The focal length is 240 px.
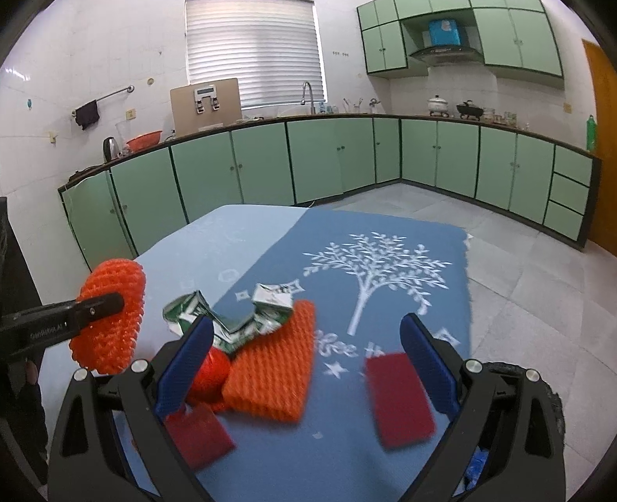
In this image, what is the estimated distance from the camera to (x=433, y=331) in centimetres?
20.8

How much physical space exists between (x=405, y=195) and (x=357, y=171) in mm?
509

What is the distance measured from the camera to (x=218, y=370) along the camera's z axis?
161 millimetres

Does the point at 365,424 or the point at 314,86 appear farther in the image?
the point at 314,86

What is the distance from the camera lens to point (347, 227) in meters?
0.43

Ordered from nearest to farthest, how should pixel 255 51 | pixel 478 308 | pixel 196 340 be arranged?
pixel 196 340 < pixel 478 308 < pixel 255 51

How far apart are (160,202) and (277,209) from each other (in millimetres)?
1223

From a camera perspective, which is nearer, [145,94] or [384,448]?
[384,448]

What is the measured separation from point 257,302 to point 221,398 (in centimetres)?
9.1

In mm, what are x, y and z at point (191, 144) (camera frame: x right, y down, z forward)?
(-776, -709, 1343)

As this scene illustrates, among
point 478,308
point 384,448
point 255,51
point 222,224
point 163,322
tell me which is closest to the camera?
point 384,448

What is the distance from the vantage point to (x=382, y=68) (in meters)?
2.08

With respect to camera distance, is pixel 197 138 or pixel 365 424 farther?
pixel 197 138

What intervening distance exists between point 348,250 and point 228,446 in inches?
11.91

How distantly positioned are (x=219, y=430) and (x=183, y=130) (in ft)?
6.12

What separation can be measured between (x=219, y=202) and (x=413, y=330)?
1.70 m

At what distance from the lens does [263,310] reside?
0.659 feet

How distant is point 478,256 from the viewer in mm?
1131

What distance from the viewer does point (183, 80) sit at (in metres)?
1.45

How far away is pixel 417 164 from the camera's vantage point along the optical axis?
7.303 ft

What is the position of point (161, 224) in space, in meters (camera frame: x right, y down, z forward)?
(-0.983, -0.181, 1.390)

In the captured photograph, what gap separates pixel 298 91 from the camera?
2.03 metres

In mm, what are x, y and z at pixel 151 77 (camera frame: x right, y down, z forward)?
(-1315, -1455, 1285)
